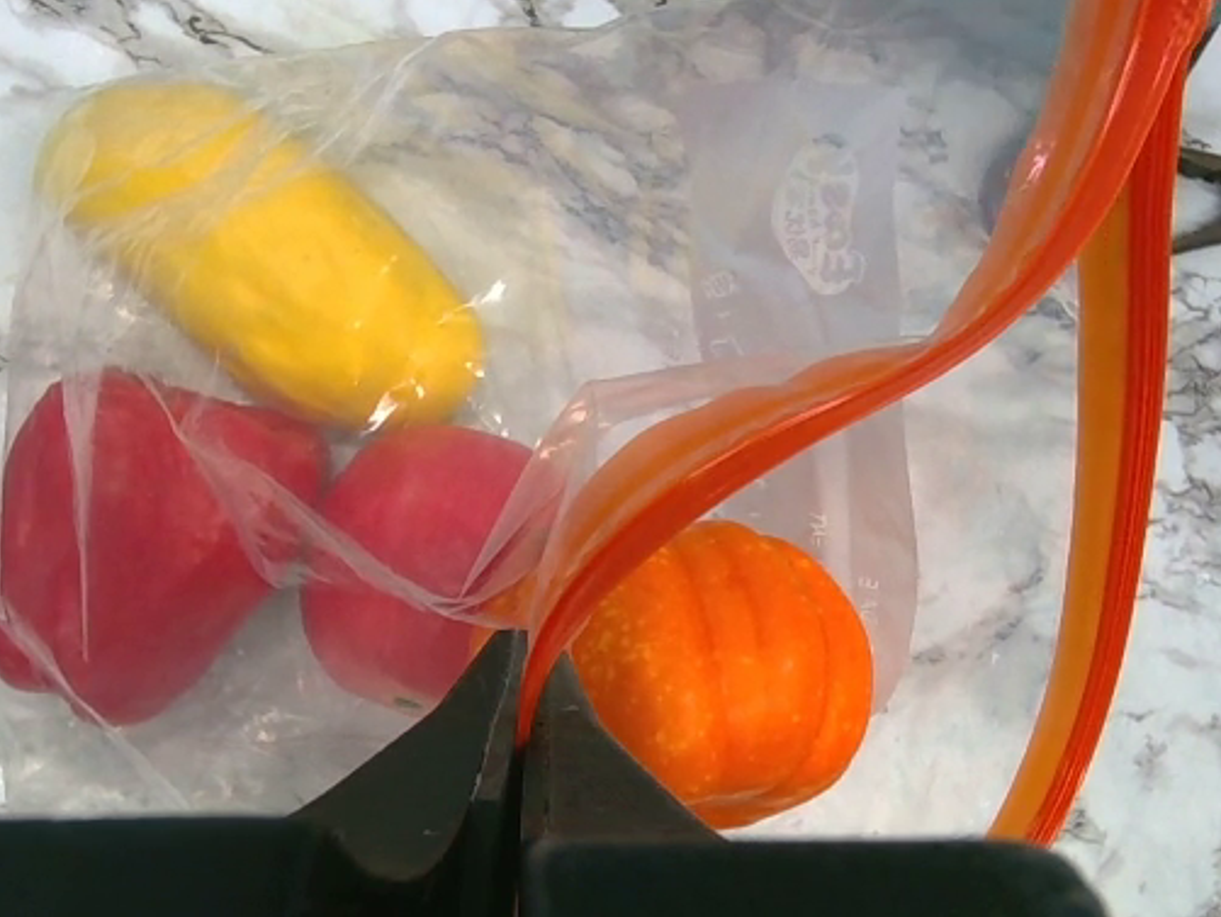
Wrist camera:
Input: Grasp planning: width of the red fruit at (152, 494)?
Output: Maybe 65 mm.
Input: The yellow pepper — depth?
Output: It's 244 mm away.
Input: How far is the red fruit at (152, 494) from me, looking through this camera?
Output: Maybe 222 mm.
